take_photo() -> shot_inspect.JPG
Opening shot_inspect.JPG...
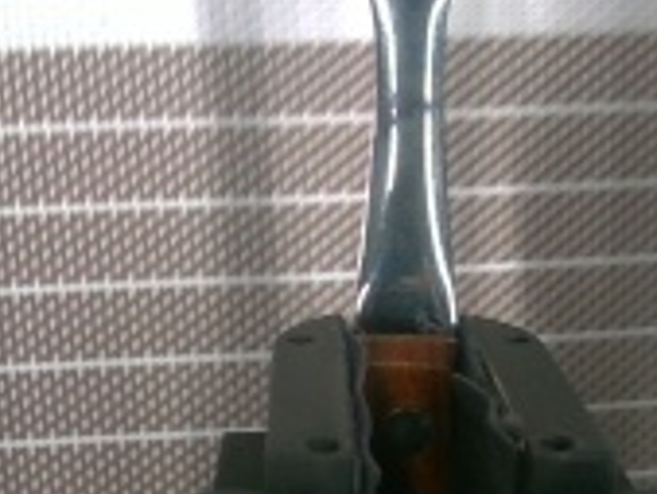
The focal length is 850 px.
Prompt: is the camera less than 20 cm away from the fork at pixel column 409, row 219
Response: Yes

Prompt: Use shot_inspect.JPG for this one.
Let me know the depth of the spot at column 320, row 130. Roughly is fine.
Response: Close to 14 cm.

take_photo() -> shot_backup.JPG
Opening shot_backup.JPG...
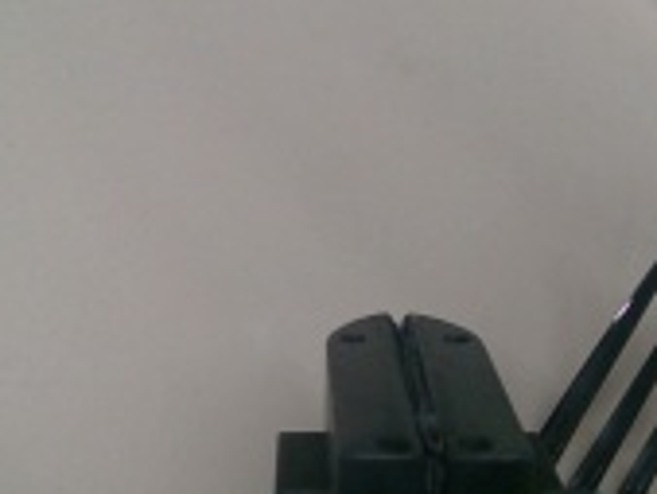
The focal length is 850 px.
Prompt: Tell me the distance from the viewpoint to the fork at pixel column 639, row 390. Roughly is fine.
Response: Estimated at 13 cm.

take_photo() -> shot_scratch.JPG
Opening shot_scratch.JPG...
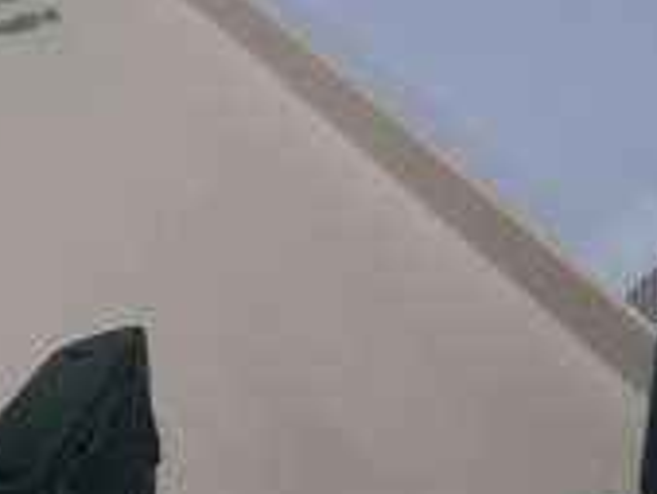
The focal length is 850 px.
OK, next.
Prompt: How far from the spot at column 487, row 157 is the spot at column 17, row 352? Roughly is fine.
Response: 13 cm

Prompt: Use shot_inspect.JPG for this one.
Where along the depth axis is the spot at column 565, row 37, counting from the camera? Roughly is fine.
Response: About 15 cm.

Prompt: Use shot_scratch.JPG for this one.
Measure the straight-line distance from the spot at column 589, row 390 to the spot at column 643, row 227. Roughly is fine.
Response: Best guess: 5 cm.

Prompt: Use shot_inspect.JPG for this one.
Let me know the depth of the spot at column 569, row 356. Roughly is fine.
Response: 15 cm or so.

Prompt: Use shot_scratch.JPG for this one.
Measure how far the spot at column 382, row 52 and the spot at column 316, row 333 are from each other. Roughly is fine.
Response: It comes to 10 cm.

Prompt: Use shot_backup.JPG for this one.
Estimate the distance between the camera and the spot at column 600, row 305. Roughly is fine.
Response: About 13 cm from the camera.

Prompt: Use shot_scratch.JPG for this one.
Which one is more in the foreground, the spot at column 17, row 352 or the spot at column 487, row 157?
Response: The spot at column 17, row 352 is the nearer one.

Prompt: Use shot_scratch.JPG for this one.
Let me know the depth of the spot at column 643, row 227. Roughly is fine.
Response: Its depth is about 21 cm.

